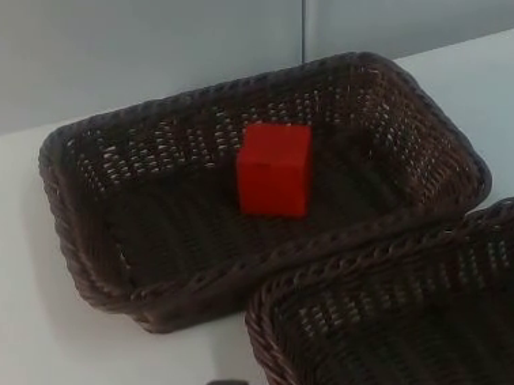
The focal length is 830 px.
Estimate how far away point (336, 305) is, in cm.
53.6
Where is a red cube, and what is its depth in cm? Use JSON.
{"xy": [273, 163], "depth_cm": 57.9}
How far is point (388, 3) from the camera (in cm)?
77.1
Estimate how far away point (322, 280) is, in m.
0.524
